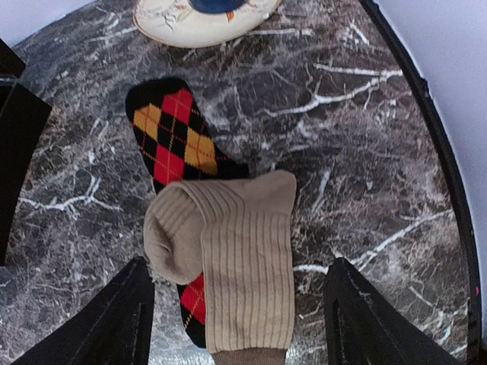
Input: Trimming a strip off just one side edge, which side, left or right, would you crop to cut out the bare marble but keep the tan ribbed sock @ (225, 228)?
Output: Right
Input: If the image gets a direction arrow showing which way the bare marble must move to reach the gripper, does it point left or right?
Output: Left
